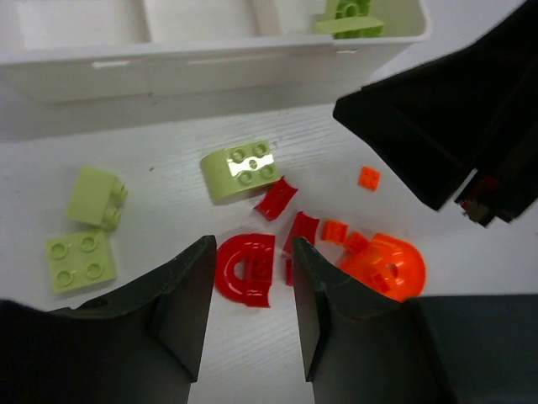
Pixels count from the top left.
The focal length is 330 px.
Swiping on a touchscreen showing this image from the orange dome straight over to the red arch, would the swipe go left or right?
Left.
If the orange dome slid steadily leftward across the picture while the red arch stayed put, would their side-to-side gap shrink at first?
Yes.
